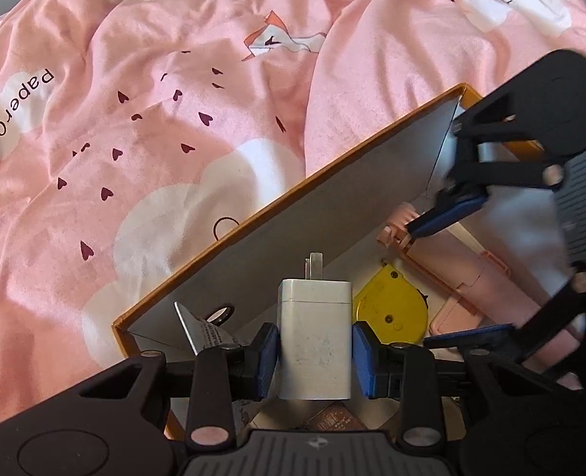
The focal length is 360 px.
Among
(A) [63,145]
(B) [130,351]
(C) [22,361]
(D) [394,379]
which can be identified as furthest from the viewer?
(A) [63,145]

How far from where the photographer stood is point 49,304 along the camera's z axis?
0.22 m

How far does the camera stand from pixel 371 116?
25.3 centimetres

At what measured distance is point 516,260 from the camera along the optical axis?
22.0cm

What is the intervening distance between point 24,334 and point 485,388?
0.30 metres

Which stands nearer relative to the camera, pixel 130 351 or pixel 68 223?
pixel 130 351

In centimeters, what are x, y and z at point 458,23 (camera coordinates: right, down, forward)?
(15.9, -21.5, 28.5)

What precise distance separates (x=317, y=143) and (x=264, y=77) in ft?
0.31

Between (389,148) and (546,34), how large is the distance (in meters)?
0.36

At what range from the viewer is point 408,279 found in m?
0.24

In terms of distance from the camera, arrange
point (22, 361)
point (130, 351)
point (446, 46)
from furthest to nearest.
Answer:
point (446, 46), point (22, 361), point (130, 351)

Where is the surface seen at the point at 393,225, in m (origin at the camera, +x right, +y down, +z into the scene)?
(0.063, -0.008, 0.222)

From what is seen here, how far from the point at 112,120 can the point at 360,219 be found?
9.92 inches

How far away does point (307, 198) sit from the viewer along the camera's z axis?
161mm

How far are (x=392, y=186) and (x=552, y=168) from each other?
0.386ft

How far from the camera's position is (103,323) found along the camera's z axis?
8.68 inches

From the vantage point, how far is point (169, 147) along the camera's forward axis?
0.28 m

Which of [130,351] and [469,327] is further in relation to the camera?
[469,327]

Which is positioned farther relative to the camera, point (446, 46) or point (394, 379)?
point (446, 46)

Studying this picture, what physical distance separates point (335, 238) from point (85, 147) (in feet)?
0.77

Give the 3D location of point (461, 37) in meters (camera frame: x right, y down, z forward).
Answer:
(0.150, -0.185, 0.267)

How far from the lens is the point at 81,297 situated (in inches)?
8.83

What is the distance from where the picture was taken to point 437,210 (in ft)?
0.55
